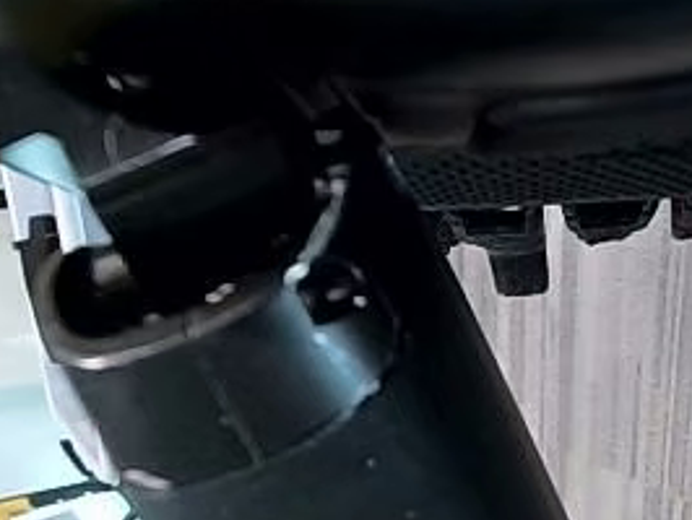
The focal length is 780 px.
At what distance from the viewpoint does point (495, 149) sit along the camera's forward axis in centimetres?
7.4

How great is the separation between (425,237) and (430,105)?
12mm

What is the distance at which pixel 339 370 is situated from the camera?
0.063 metres

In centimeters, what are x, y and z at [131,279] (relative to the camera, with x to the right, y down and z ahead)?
(-1.7, 0.2, 7.2)

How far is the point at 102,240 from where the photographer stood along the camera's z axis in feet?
0.253

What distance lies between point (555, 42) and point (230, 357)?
0.108 ft

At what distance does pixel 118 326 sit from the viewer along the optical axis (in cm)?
6.9

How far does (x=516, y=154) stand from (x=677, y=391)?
0.826 meters

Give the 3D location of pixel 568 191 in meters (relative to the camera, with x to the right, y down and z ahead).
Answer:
(0.025, -0.008, 0.088)

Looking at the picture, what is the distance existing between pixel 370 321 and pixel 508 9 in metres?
0.025

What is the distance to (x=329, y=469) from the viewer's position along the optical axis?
0.209ft

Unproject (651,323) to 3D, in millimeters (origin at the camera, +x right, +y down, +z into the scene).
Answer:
(338, 67, 841)

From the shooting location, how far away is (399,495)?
6.4 centimetres

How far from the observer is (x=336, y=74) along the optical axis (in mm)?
63

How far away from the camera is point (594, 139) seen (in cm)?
7.0

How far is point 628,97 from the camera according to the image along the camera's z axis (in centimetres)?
6.1
